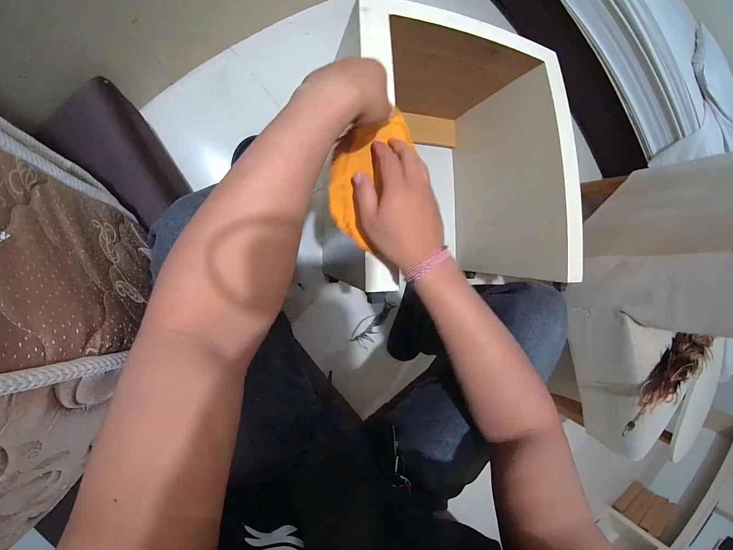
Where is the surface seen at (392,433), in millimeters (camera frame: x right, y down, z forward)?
(40, 224, 440)

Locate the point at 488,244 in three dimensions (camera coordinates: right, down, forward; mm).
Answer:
(284, -71, 742)

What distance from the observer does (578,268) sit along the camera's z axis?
51.1 cm

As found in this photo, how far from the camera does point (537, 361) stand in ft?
1.284

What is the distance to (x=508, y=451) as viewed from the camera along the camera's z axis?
0.291 meters

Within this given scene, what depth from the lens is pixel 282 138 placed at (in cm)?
22.7

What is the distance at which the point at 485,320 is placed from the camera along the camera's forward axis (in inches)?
13.32

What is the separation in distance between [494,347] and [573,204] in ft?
1.125

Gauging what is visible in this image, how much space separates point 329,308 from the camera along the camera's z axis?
0.820m

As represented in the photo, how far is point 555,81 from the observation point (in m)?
0.480

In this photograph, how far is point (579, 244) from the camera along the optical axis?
0.510 metres

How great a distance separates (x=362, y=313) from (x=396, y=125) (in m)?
0.510

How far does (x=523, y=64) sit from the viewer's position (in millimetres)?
508

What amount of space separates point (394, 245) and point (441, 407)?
234 mm

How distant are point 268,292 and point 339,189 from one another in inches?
8.24

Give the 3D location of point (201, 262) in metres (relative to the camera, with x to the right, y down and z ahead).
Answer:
(-0.107, -0.009, 0.201)
